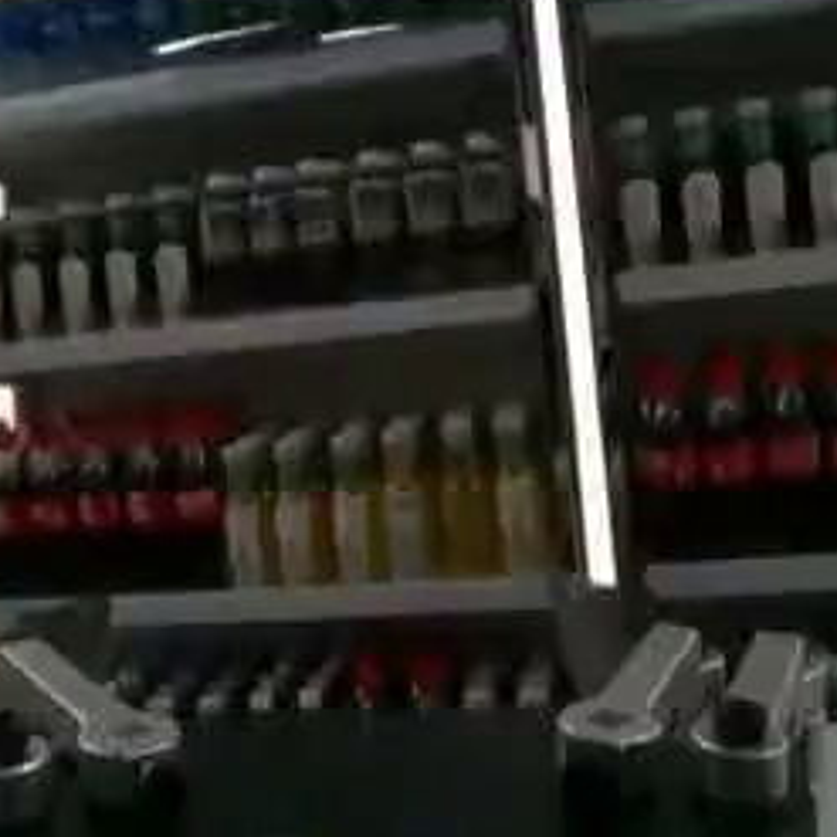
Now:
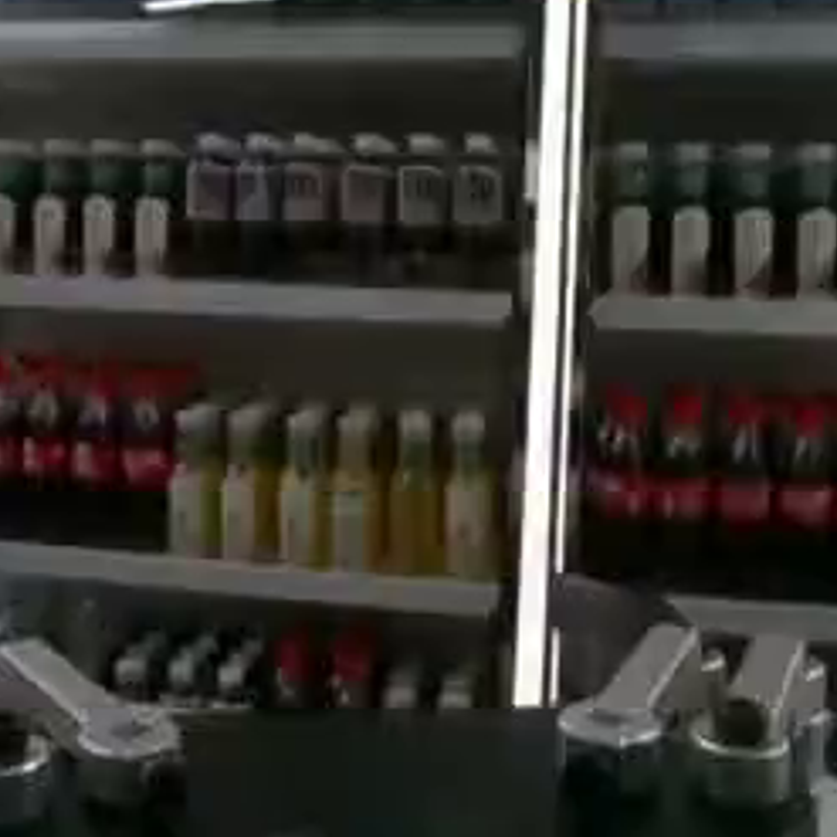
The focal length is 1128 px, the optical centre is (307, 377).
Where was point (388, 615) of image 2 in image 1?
[455, 619]
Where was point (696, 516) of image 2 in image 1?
[747, 479]
